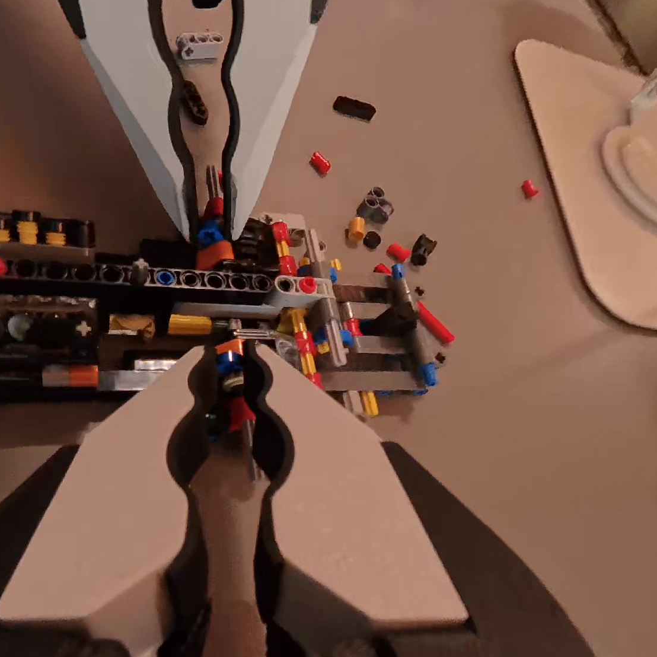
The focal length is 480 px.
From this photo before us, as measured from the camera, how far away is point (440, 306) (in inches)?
9.57

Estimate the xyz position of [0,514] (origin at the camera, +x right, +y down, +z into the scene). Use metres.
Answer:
(-0.053, 0.030, 0.065)

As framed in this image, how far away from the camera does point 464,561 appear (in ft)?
0.238

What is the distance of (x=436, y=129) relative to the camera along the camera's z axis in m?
0.309

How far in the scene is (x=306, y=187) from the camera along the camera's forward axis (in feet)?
0.794

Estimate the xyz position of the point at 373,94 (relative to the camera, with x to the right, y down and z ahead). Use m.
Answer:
(0.019, -0.126, 0.300)

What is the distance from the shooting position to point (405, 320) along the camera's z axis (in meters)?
0.201

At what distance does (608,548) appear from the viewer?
0.711 ft

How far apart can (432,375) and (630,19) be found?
1.502 feet

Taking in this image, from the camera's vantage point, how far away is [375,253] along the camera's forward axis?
0.241 m

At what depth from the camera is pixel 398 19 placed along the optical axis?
0.349 meters

